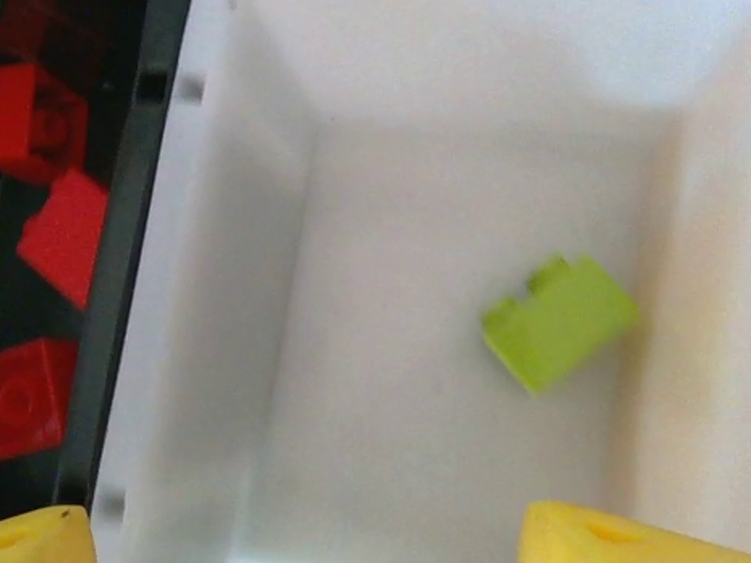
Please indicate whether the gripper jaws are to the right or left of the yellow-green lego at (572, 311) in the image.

left

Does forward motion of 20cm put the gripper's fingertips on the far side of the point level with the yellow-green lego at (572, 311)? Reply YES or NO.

YES

